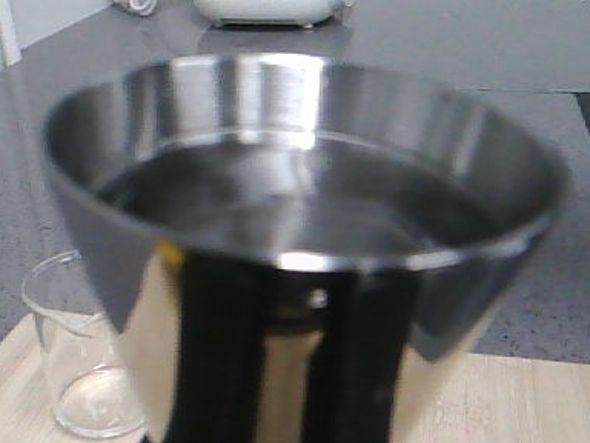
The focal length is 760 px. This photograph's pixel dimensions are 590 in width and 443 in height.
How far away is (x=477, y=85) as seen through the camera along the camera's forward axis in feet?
2.477

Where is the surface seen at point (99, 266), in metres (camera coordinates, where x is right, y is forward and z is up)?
(-0.018, 0.070, -0.004)

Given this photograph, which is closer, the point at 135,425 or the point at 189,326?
the point at 189,326

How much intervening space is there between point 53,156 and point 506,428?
25.2 centimetres

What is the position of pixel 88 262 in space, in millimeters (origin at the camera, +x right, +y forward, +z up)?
(-20, 73, -4)

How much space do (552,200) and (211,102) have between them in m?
0.050

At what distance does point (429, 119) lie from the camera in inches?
4.36

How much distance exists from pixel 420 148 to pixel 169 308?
0.195 ft

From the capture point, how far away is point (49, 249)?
0.466m

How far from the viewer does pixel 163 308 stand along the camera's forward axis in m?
0.064

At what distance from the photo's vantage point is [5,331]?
38.7 centimetres

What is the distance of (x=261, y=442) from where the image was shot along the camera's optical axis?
0.069 m

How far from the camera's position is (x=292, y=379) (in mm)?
64

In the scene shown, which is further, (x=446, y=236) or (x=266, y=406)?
(x=446, y=236)

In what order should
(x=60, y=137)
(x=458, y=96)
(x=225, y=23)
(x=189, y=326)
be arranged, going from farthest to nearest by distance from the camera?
(x=225, y=23) > (x=458, y=96) > (x=60, y=137) > (x=189, y=326)

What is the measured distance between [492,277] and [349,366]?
0.015 m

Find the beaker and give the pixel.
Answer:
[85, 362]

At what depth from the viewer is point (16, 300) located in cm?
41.4

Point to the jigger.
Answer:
(308, 253)
